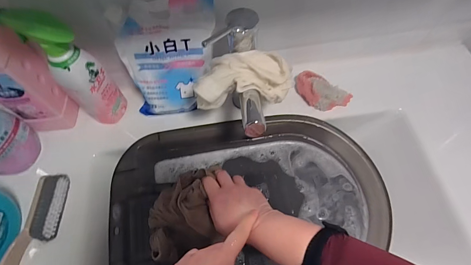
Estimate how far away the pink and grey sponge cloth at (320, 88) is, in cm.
52.8
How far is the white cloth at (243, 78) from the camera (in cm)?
40.5
